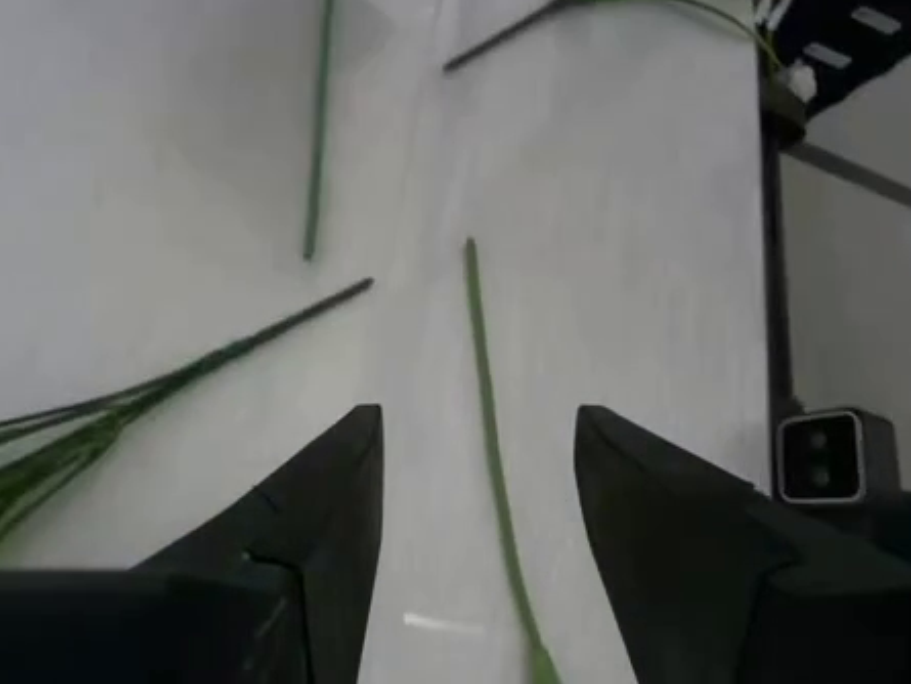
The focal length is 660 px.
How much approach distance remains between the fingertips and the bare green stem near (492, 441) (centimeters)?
16.4 centimeters in the pointing direction.

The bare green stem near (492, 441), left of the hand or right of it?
From what I can see, right.

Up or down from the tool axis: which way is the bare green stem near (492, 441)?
Move the gripper down.

